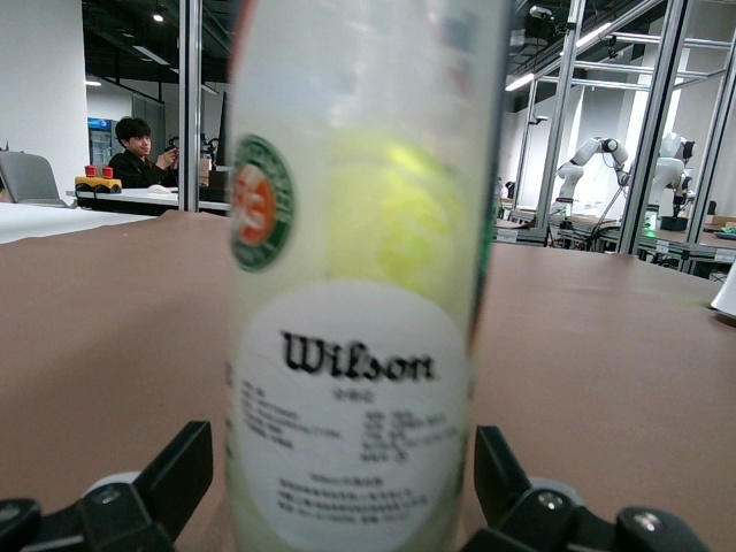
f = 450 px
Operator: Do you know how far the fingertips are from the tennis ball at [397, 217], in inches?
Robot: 4.1 inches.
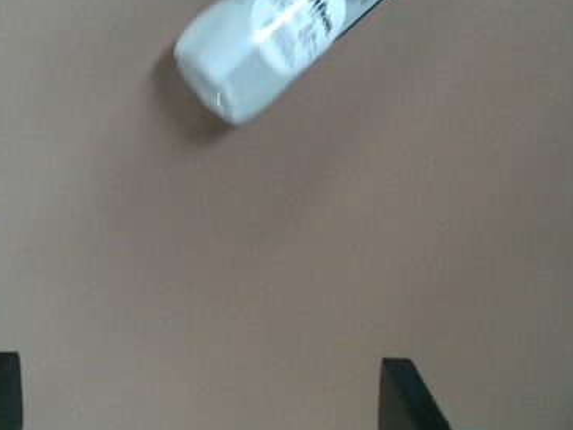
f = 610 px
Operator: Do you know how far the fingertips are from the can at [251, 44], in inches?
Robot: 10.4 inches.
